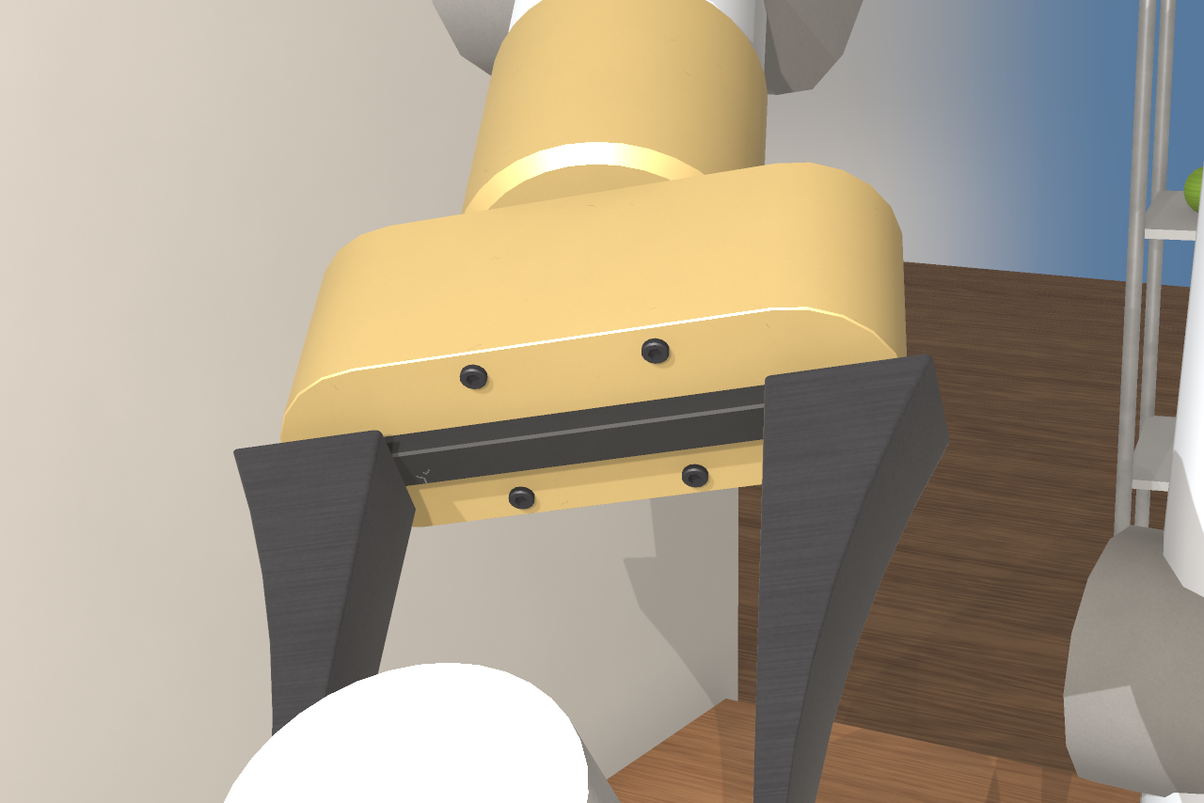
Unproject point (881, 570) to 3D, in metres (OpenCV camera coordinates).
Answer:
(0.047, 0.028, 0.350)

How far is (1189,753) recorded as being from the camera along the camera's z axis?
0.570m

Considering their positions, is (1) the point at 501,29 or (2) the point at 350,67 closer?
(1) the point at 501,29

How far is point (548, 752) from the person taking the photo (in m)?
0.263

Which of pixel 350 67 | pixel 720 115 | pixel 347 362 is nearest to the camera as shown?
pixel 347 362

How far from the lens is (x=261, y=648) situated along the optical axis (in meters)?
0.696

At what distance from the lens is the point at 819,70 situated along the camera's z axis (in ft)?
1.679

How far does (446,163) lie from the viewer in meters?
0.752

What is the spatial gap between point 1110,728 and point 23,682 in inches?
12.23

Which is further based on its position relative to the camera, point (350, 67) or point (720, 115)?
point (350, 67)

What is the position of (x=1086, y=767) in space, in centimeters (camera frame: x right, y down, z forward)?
(13.9, 10.5, 59.7)

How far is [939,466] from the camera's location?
3685 mm

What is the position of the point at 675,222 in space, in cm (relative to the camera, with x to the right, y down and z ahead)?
(1.4, -3.3, 38.9)

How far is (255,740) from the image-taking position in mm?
699

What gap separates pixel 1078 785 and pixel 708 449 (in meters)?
0.558

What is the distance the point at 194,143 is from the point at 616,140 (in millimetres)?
275

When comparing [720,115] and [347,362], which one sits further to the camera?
[720,115]

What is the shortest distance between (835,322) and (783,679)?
74 mm

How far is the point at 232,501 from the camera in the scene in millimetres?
675

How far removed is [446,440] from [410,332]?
21 mm

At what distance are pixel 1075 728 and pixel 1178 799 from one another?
3.4 cm

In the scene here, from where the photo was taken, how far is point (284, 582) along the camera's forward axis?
14.18 inches

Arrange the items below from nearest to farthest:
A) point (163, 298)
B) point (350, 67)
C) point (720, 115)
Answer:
point (720, 115) → point (163, 298) → point (350, 67)
